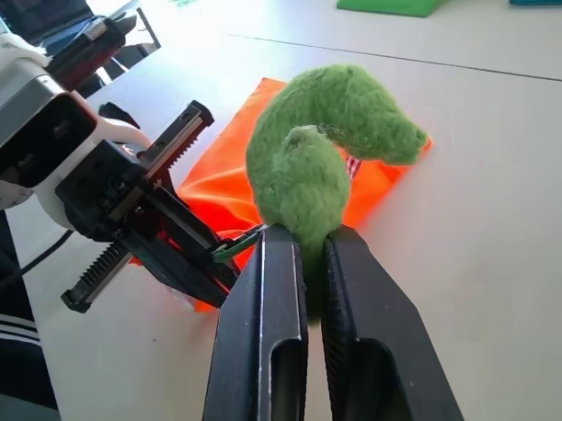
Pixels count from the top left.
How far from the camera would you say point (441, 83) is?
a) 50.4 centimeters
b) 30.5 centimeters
b)
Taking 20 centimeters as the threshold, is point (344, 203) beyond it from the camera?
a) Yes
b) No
b)
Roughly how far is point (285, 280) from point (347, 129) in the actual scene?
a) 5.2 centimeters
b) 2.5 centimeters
a)
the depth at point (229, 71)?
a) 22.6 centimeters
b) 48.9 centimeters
b)
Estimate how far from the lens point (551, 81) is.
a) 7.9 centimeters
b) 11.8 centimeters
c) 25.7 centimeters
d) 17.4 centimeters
c)
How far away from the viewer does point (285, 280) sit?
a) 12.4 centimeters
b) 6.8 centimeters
b)
